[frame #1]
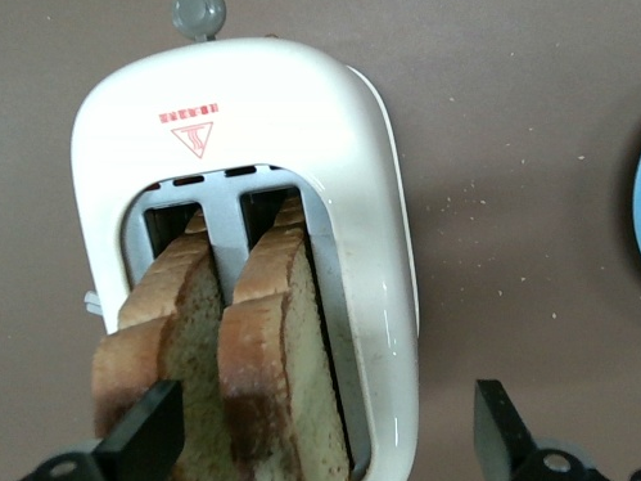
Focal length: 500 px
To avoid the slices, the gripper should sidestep right.
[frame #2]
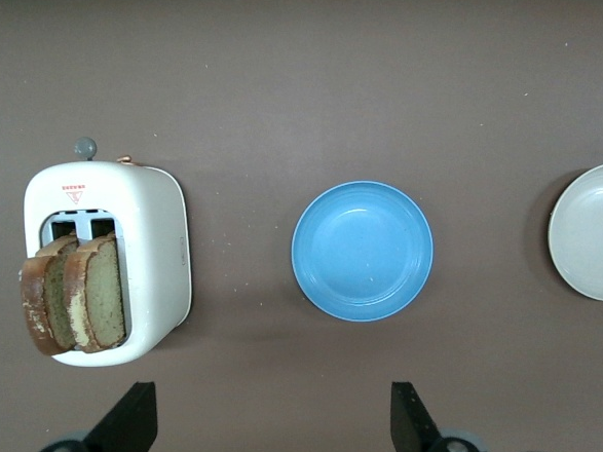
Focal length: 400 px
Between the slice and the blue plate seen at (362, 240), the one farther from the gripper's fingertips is the blue plate.
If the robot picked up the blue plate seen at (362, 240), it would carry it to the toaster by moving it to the left in the frame.
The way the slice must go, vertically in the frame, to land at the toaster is up.
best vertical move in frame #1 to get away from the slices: down
